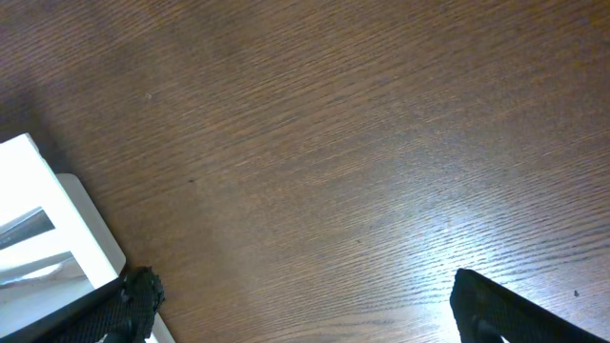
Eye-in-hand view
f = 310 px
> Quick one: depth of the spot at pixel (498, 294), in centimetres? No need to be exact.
7 centimetres
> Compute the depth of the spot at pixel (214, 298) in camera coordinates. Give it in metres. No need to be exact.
0.25 metres
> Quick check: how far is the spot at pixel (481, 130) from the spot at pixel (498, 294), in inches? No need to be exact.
7 inches
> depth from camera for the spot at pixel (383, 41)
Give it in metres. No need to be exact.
0.20 metres
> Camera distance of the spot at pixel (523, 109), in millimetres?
211 millimetres
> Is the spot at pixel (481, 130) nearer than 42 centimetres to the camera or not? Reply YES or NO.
YES
